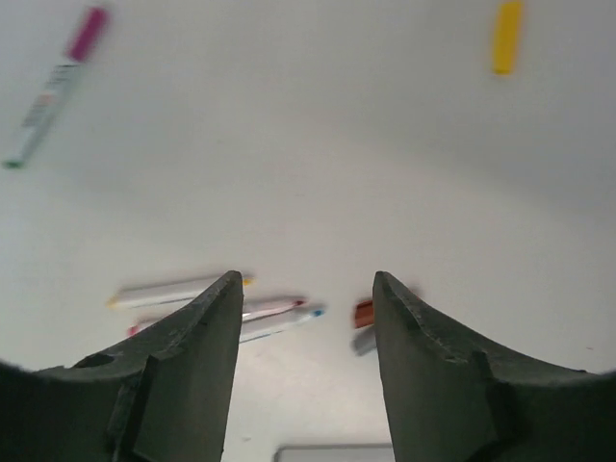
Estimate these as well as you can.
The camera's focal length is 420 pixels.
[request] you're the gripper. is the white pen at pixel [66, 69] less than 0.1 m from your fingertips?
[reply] no
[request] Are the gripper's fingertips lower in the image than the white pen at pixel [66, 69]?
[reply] yes
